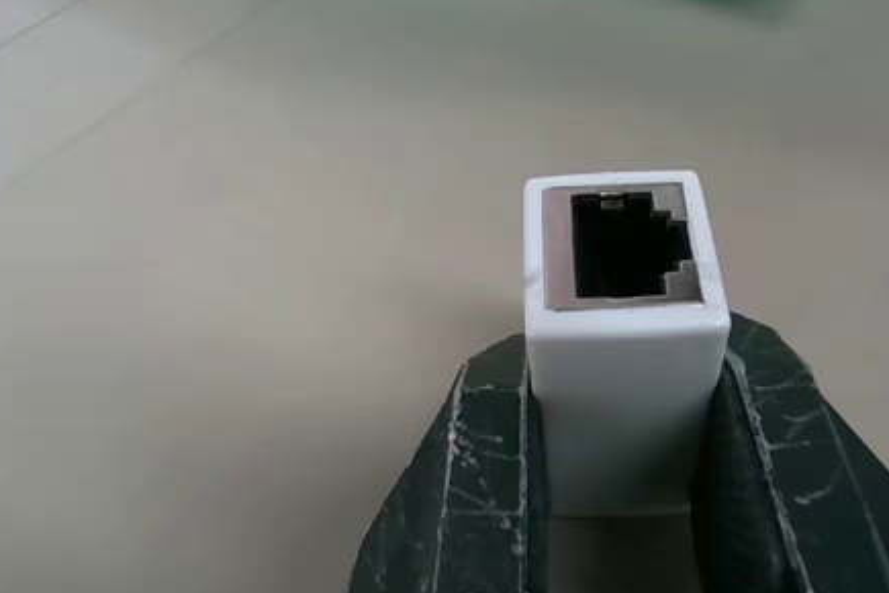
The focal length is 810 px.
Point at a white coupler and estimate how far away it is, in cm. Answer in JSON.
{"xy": [622, 328], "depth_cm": 7.2}
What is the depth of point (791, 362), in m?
0.07
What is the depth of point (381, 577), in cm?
6.0
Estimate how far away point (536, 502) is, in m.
0.07
